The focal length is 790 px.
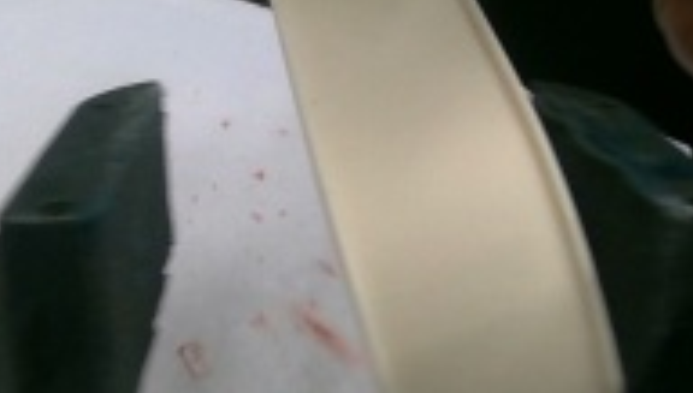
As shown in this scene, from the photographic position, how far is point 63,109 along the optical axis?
33.9cm

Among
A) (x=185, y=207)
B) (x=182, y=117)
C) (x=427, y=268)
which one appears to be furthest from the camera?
(x=182, y=117)

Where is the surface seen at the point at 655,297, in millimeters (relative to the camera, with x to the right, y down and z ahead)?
(32, 11, 84)

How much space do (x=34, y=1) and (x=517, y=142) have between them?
0.390 metres

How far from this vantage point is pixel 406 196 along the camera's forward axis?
0.281 ft

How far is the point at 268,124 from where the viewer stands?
0.363 meters

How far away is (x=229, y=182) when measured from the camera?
1.052 ft

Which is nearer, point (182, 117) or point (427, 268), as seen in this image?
point (427, 268)

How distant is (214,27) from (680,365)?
38.1 centimetres

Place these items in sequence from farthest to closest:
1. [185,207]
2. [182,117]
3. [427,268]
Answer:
[182,117]
[185,207]
[427,268]

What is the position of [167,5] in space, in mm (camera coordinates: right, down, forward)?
(-103, -110, 444)

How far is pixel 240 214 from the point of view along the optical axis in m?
0.306

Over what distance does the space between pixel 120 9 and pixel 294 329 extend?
9.77 inches

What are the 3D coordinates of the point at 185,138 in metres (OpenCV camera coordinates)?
(-0.071, -0.025, 0.340)

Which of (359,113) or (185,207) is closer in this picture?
(359,113)

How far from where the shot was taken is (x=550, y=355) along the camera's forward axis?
81mm

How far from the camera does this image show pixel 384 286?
8.3 cm

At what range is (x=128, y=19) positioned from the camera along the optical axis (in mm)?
421

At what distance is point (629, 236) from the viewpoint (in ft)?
0.287

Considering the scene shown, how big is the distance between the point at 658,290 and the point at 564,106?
1.27 inches

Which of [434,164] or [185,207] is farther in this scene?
[185,207]

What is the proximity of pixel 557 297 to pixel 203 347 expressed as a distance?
0.184 m
